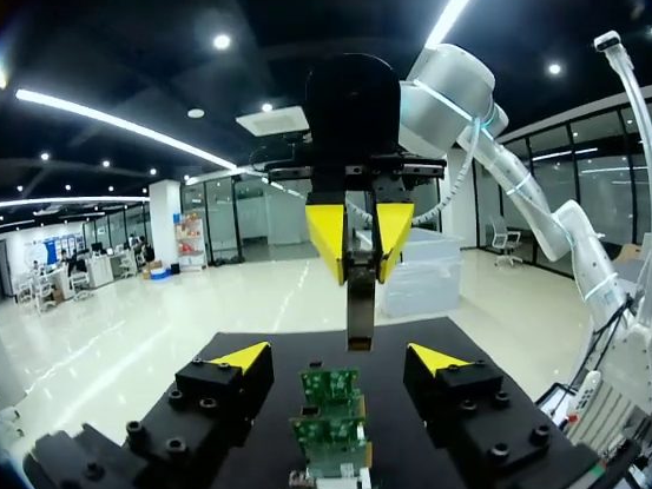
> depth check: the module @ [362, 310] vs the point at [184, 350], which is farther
the point at [184, 350]
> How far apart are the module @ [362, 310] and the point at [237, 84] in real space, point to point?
about 10.3 feet
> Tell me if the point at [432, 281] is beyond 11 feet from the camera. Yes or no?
no
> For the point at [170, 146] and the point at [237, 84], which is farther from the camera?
the point at [170, 146]
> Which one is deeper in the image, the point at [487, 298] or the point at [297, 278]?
the point at [297, 278]
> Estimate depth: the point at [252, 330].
about 7.8 feet
